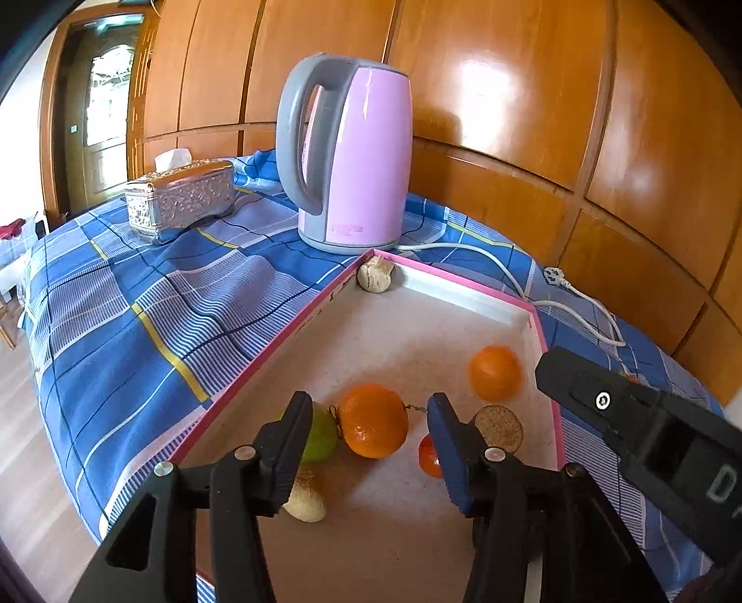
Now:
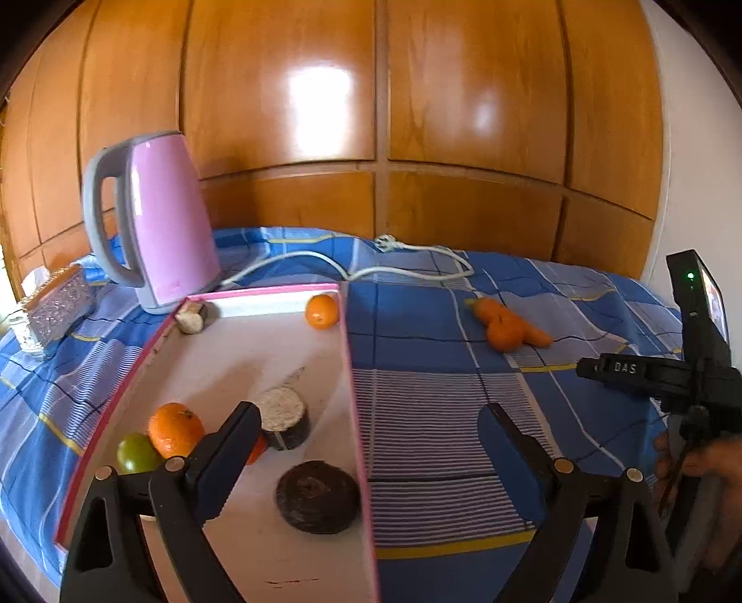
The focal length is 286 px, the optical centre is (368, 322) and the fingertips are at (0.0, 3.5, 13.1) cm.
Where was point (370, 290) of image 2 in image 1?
[552, 325]
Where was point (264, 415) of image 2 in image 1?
[490, 435]
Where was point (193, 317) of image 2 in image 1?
[381, 276]
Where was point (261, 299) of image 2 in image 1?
[456, 288]
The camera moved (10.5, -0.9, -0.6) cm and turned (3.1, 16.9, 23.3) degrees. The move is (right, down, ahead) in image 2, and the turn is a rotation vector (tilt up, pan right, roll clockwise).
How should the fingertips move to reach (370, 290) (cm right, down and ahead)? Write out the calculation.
In image 1: (552, 325)
Lens distortion: too large to triangulate
Depth by eye ≈ 33.4 cm
Right of the camera = (x - centre x) · depth / focal length = (370 - 368) · 33.4 / 286 = 0.2 cm
Down from the camera = (y - centre y) · depth / focal length = (290 - 322) · 33.4 / 286 = -3.7 cm
From the fingertips = (right, down, depth) - fingertips = (0.2, -3.7, 33.4) - (0.0, 3.5, 13.1) = (0.2, -7.2, 20.3) cm
If I closed now, would that point be between the fingertips? no
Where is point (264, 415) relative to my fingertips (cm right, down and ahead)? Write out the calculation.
In image 1: (490, 435)
Lens distortion: too large to triangulate
Depth by eye ≈ 15.6 cm
Right of the camera ≈ -6.2 cm
Down from the camera ≈ 5.5 cm
From the fingertips = (right, down, depth) - fingertips = (-6.2, 5.5, 15.6) - (0.0, 3.5, 13.1) = (-6.2, 2.0, 2.5) cm
If I closed now, would that point be between the fingertips? no
